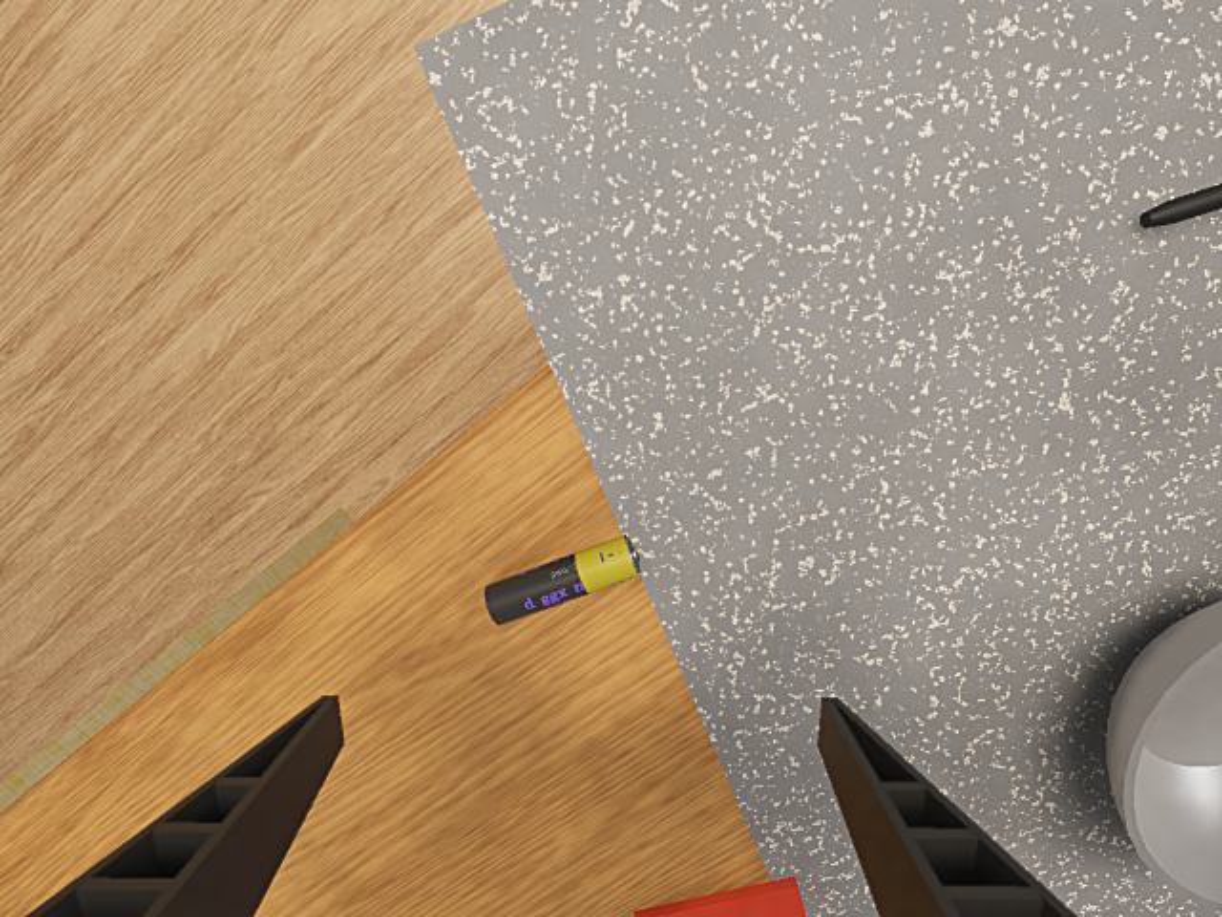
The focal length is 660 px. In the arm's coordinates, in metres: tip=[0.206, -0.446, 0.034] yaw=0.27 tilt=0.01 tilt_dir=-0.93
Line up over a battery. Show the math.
Battery: pixel (562, 579)
Going straight down, the gripper lands at: (592, 581)
Error right in the picture: about -0.009 m
Error up in the picture: about 0.000 m
Picture right, in the arm's axes = (cos(yaw), sin(yaw)) = (cos(0.27), sin(0.27)) = (0.964, 0.267)
Picture up, in the arm's axes = (-sin(yaw), cos(yaw)) = (-0.267, 0.964)
Move = error right * picture right + error up * picture up = -0.009 * (0.964, 0.267) + 0.000 * (-0.267, 0.964) = (-0.009, -0.002) m
Goal = tip + move = (0.206, -0.446) + (-0.009, -0.002) = (0.197, -0.448) m
Length of the move = sqrt((-0.009)^2 + (-0.002)^2) = 0.009 m
Lined up before moving (within 0.02 m)? 0.009 < 0.02, so yes
